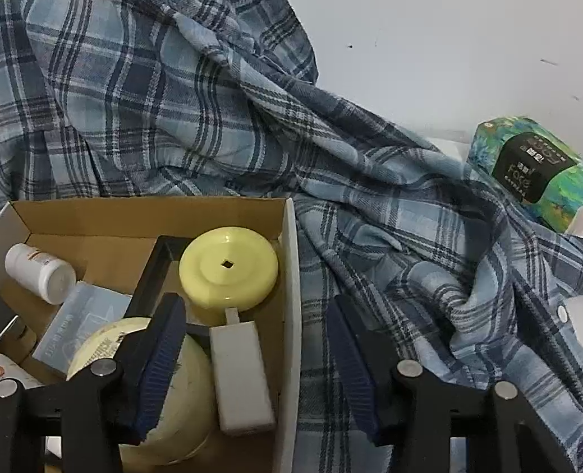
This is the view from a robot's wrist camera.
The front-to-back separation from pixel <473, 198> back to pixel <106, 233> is 0.064 m.
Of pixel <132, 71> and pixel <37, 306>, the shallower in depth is pixel <132, 71>.
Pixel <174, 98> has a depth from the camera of 0.182 m.
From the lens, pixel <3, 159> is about 0.186 m away.
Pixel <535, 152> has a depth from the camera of 0.246 m.
